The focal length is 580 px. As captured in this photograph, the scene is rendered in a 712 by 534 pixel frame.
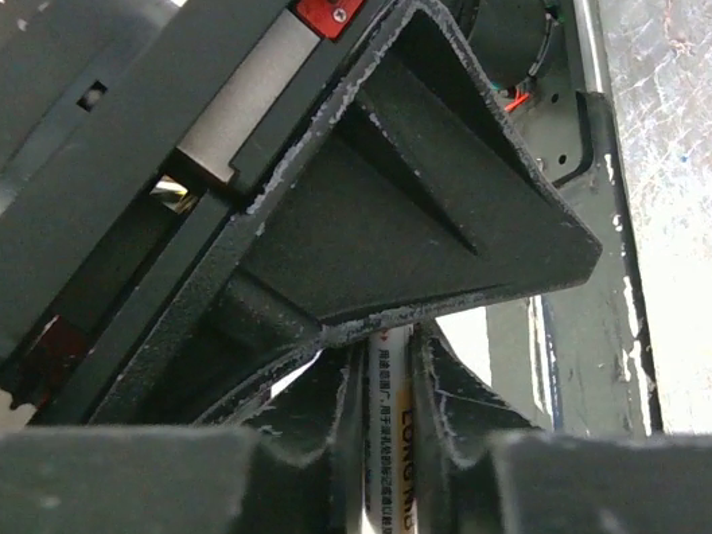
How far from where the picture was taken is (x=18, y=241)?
0.072m

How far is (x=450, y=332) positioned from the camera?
0.421 metres

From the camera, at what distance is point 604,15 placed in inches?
12.55

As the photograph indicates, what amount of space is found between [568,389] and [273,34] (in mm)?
280

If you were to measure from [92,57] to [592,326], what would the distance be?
28.1cm

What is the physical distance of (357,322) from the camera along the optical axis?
10.6 centimetres

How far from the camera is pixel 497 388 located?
0.365 meters

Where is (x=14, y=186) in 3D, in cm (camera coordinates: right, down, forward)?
(-4.7, -1.1, 8.4)

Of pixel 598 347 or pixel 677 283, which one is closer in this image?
pixel 677 283

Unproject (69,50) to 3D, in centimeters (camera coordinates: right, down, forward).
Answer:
(-4.0, -3.0, 8.3)

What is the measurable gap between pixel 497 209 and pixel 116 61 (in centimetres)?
7.8

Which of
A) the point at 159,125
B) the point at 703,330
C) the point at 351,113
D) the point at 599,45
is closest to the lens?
the point at 159,125

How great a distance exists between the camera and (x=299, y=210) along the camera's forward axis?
0.105 metres

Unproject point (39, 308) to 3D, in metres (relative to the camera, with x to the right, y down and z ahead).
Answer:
(-0.038, 0.005, 0.072)

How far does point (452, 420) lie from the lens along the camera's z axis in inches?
3.12

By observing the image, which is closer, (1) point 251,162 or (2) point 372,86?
(1) point 251,162

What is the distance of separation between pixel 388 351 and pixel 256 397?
0.030m

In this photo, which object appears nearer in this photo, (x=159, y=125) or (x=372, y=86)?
(x=159, y=125)

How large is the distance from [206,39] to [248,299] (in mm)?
40

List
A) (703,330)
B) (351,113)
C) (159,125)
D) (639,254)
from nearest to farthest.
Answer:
(159,125) < (351,113) < (703,330) < (639,254)

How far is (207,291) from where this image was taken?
0.088m

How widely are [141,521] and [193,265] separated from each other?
5.8 cm

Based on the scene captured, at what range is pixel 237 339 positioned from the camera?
98 mm
